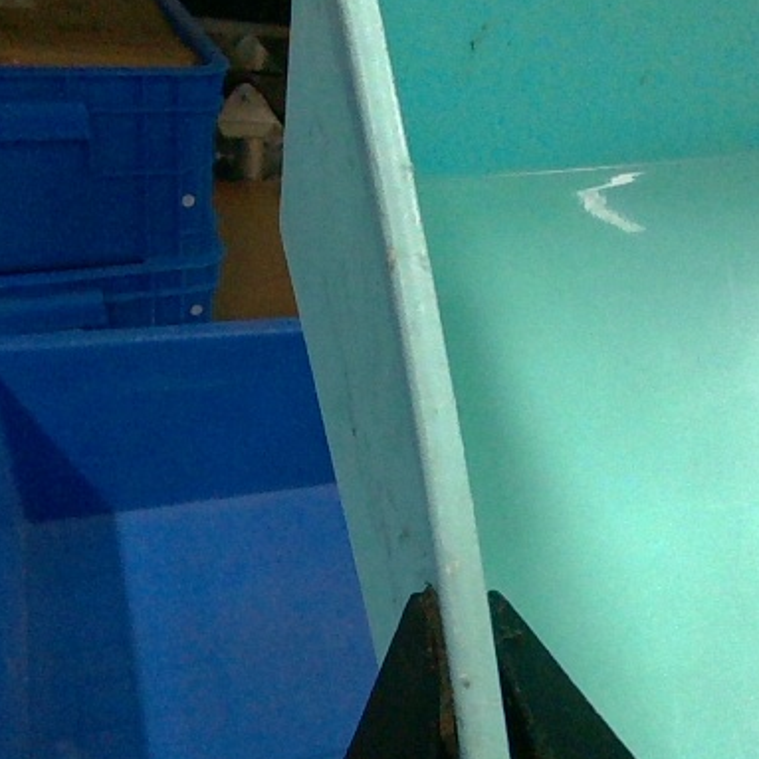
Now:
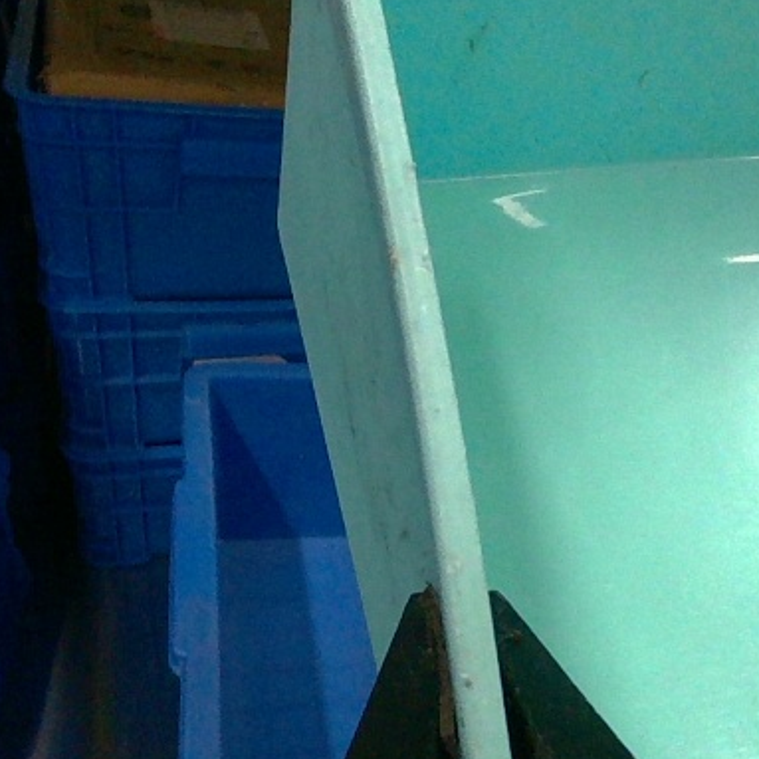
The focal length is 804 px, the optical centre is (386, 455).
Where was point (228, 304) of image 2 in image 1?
[11, 277]
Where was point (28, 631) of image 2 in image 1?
out of view
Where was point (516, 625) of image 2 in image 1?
on the gripper
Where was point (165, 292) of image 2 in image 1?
out of view
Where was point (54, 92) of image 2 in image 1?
out of view
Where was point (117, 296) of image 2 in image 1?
out of view
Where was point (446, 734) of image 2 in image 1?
on the gripper
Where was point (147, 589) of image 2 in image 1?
out of view
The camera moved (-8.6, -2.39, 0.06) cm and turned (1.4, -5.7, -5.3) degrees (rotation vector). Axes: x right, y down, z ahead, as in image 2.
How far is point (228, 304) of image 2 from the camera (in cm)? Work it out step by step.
Same point in image 1: (11, 277)
Lens distortion: small
Without the rotation = (11, 277) rotated by (-1.4, 5.7, 5.3) degrees = (122, 275)
Disparity in x = 122 - 228 = -106 px
Pixels from centre = 122 - 386 = -264 px
Depth = (focal length × move right - pixels from centre × move ahead) / disparity = (804 × (-8.6) - (-264) × 0.06) / (-106) = (-6914.4 - (-15.84)) / (-106) = -6898.56 / (-106) = 65.1 cm
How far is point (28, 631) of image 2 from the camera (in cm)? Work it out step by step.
Same point in image 1: out of view, so can't triangulate
Estimated depth ≈ 73.3 cm
